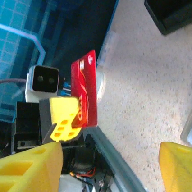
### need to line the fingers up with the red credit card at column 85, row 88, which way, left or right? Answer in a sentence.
For the red credit card at column 85, row 88, it's left.

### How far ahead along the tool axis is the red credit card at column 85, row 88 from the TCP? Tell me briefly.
11.3 cm more.

